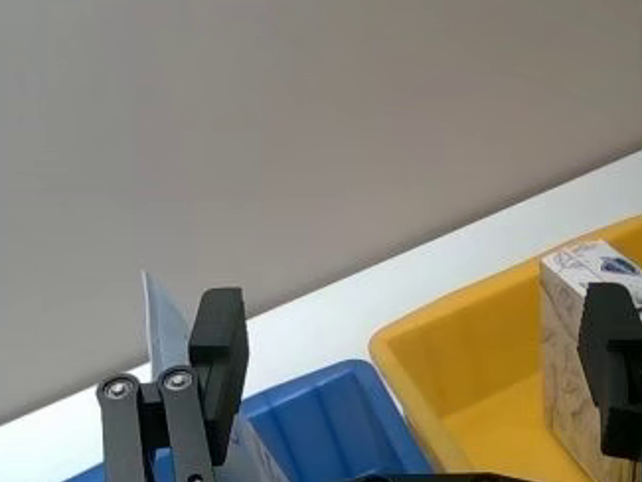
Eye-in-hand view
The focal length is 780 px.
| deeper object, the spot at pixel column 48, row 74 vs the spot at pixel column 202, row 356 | the spot at pixel column 48, row 74 |
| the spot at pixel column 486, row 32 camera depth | 0.496 m |
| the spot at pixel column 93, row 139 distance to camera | 0.451 m |
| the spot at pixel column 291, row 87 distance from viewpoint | 0.473 m |
